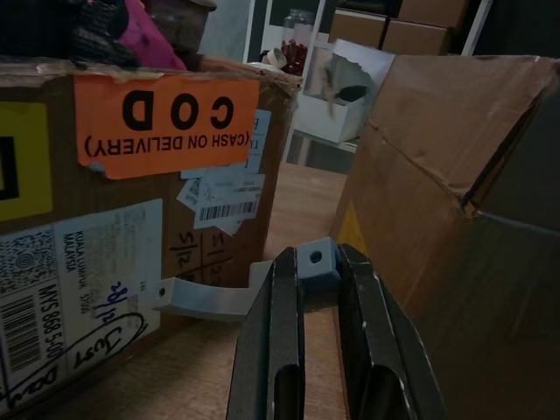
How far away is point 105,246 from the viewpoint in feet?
0.630

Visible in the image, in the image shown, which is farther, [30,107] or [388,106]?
[388,106]

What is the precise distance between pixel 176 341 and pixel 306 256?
0.659ft

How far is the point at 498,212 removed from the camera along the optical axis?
14.2 cm

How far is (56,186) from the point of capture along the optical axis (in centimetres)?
16.0

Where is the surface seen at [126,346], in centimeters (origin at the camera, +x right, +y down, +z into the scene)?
(-10.5, 9.2, 23.3)

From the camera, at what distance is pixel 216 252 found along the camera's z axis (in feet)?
0.894

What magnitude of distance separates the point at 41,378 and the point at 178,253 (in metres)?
0.099

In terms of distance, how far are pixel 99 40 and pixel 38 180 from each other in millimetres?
72

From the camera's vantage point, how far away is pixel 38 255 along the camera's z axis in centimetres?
16.6

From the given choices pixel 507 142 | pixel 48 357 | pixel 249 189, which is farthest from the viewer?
pixel 249 189

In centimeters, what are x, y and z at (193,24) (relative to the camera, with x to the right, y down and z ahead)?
(-8.6, -17.4, 33.3)

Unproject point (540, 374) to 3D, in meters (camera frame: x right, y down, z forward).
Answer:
(0.128, 0.084, 0.178)

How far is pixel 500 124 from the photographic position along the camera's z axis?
136 mm

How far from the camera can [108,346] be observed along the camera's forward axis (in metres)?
0.221

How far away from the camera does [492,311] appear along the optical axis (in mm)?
163

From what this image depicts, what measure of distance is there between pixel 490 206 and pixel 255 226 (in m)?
0.192

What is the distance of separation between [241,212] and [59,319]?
0.138 metres

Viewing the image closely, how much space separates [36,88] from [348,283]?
14.3 centimetres

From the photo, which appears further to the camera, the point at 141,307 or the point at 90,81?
the point at 141,307

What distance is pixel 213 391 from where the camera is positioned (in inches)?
8.83

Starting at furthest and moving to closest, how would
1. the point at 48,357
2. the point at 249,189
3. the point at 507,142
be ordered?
the point at 249,189 → the point at 48,357 → the point at 507,142
